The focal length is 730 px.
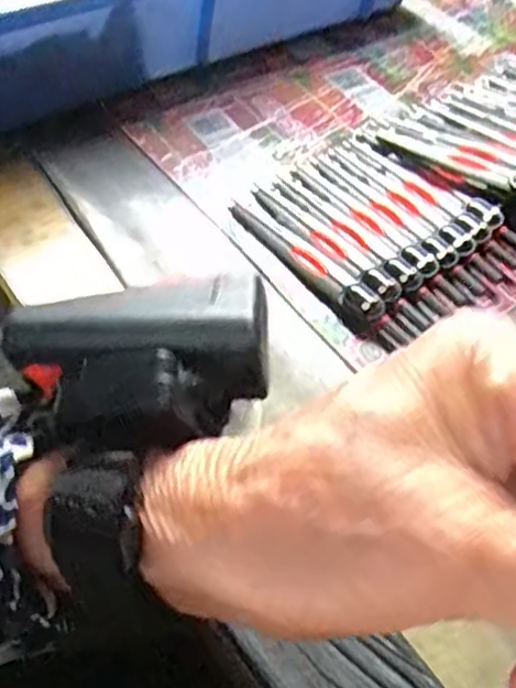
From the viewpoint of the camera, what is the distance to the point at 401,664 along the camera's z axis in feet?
0.839

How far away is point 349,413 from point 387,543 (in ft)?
0.092

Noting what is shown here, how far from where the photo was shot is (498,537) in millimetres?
142

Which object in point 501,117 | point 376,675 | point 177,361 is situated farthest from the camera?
point 501,117

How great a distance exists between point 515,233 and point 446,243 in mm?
45

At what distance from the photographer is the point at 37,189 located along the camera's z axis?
1.278 feet

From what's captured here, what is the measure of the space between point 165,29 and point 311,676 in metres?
0.363

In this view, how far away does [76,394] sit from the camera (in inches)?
7.32

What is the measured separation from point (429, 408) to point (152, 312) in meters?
0.072

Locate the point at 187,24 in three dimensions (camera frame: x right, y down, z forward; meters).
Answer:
(-0.044, -0.193, 0.448)

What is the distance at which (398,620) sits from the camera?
14.9cm

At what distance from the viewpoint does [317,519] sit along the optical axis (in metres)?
0.148

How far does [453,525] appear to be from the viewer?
0.143 metres

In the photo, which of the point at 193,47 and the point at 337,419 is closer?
the point at 337,419

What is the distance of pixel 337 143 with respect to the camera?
1.533 ft

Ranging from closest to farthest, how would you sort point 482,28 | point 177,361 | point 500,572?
point 500,572 < point 177,361 < point 482,28

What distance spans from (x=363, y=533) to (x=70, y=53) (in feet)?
1.208

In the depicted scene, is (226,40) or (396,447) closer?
(396,447)

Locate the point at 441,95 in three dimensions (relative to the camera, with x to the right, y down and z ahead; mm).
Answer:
(120, -164, 508)

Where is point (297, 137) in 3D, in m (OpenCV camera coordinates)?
(0.023, -0.128, 0.466)

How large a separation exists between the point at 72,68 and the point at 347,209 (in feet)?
0.608

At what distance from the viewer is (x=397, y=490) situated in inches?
5.79
